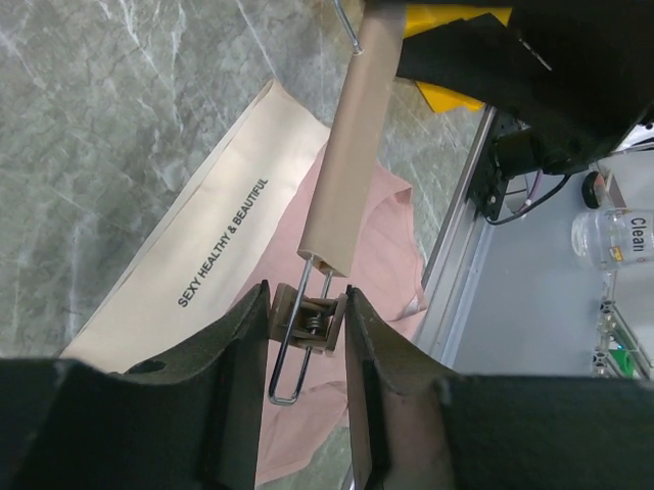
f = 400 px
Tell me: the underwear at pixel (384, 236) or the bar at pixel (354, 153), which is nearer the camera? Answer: the bar
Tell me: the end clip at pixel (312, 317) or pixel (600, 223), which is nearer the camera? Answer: the end clip at pixel (312, 317)
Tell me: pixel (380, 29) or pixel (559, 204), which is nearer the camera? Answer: pixel (380, 29)
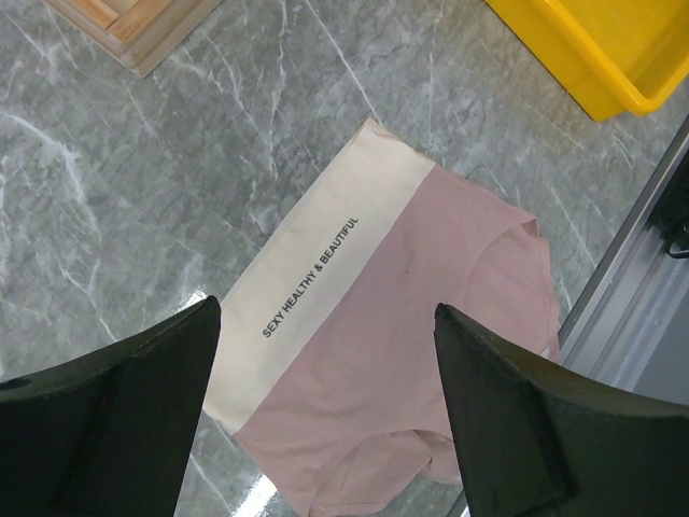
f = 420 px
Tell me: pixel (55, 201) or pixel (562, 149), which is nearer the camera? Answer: pixel (55, 201)
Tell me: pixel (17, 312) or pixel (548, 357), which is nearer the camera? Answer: pixel (17, 312)
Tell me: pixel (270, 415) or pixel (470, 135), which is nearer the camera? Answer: pixel (270, 415)
